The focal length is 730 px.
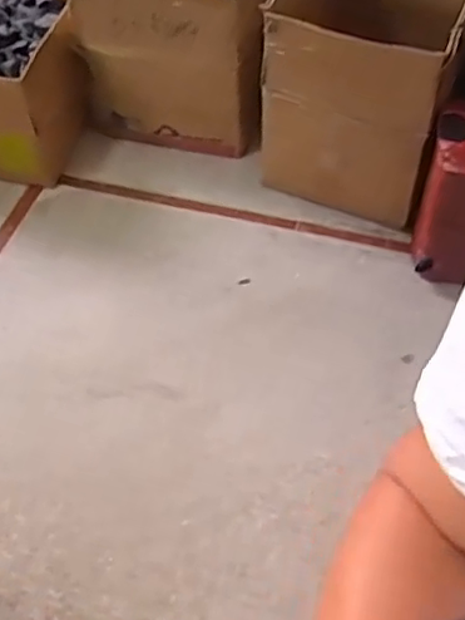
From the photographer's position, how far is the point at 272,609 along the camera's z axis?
1.249 m

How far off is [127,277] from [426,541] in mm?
1284

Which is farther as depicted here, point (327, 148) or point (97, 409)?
point (327, 148)

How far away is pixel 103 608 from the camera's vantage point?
125.7 centimetres

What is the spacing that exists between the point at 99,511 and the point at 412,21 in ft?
3.976

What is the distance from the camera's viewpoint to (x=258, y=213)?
1.742 meters

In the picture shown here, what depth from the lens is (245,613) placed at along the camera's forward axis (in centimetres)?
125.0

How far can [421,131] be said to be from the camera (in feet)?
4.892

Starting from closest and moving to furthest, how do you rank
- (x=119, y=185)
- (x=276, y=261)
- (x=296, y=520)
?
(x=296, y=520)
(x=276, y=261)
(x=119, y=185)

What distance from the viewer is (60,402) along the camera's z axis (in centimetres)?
145.2

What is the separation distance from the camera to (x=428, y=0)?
5.152 ft

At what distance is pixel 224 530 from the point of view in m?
1.324

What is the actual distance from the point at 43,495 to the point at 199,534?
285mm

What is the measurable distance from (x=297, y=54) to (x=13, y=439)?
914 mm

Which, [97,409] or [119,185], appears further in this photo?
[119,185]

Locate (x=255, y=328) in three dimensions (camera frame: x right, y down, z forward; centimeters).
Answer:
(4.7, 3.4, 153.0)

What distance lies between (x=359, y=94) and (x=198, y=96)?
0.413 meters

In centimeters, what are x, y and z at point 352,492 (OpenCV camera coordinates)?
(21.1, 31.4, 133.0)

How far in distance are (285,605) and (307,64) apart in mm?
979

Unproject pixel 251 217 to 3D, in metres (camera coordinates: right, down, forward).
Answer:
(0.045, -0.220, 1.722)

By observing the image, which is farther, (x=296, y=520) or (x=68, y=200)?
(x=68, y=200)

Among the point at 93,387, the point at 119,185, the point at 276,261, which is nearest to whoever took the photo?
the point at 93,387

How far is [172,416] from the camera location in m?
1.438
